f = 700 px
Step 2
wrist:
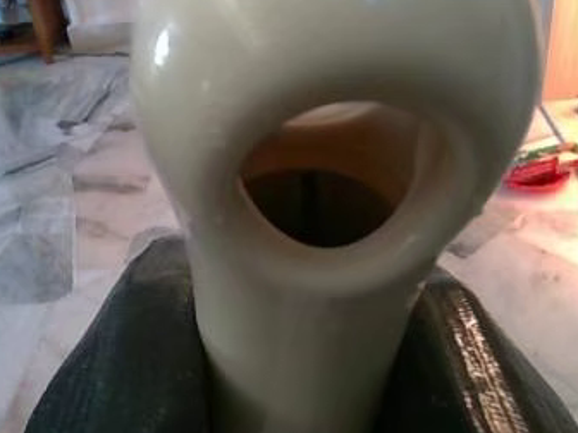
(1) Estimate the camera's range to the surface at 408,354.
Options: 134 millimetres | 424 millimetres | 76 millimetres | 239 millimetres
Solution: 76 millimetres
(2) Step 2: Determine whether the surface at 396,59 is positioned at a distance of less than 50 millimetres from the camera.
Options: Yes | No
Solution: No
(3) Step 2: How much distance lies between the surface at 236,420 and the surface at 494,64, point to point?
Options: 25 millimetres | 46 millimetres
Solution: 46 millimetres
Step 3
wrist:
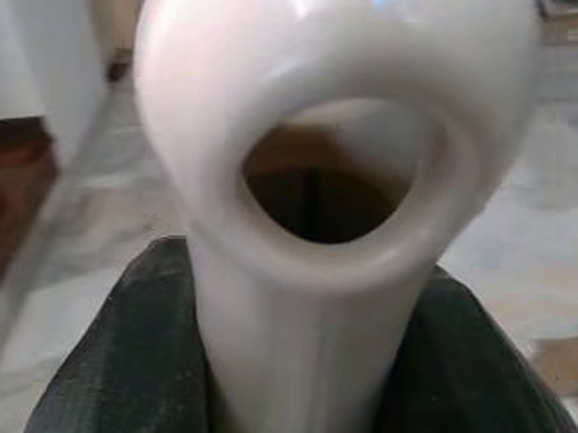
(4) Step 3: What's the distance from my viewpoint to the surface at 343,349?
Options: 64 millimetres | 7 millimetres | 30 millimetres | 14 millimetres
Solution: 64 millimetres
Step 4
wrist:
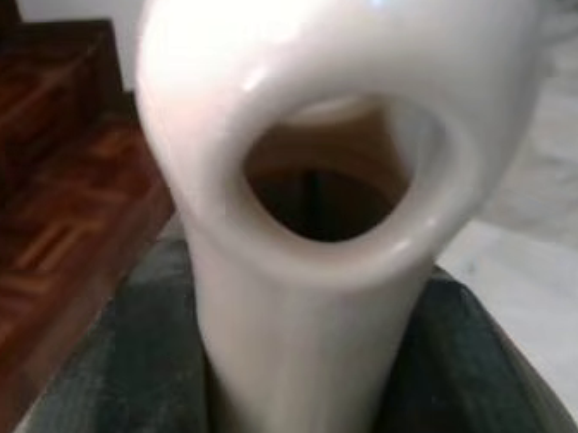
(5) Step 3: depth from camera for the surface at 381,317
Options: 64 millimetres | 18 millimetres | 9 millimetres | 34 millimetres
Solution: 64 millimetres
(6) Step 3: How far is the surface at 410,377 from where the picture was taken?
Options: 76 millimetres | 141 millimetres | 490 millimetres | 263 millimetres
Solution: 76 millimetres
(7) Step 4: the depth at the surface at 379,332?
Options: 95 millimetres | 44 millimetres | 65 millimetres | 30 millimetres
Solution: 65 millimetres
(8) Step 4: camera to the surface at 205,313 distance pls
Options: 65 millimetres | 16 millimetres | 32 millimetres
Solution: 65 millimetres
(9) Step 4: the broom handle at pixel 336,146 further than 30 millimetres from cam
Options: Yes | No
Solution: Yes
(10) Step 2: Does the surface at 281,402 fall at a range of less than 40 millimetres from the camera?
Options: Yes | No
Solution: No
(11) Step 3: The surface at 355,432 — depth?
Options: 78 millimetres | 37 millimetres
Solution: 78 millimetres
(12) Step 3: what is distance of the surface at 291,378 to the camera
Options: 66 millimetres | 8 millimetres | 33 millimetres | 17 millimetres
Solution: 66 millimetres
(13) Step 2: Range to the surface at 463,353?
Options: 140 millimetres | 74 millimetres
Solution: 74 millimetres
